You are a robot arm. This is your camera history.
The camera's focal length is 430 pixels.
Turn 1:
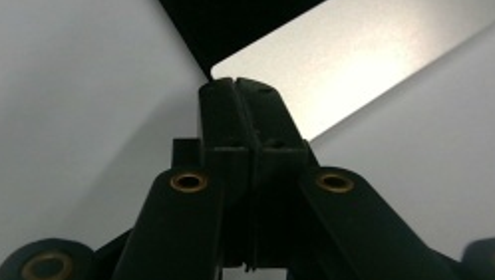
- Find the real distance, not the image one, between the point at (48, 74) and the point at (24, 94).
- roughly 0.008 m
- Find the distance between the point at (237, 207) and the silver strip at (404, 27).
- roughly 0.075 m
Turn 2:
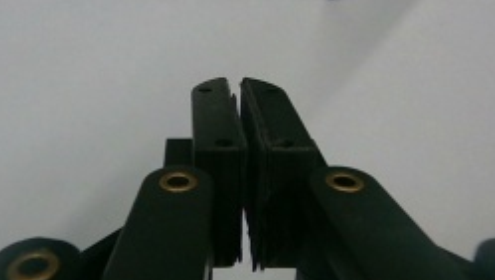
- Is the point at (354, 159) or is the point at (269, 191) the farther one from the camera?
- the point at (354, 159)
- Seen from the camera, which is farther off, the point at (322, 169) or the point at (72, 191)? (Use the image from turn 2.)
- the point at (72, 191)
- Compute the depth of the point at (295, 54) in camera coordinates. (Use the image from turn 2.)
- roughly 0.218 m
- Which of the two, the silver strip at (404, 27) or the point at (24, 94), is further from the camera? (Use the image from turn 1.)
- the silver strip at (404, 27)
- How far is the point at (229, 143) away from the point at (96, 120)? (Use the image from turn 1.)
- roughly 0.041 m
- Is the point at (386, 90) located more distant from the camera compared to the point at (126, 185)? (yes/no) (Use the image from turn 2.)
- yes
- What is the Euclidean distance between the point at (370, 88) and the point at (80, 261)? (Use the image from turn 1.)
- roughly 0.089 m
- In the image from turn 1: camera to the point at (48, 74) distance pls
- roughly 0.103 m
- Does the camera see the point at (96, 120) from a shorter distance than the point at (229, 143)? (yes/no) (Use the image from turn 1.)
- no
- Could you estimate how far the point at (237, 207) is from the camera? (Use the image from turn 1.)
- roughly 0.084 m
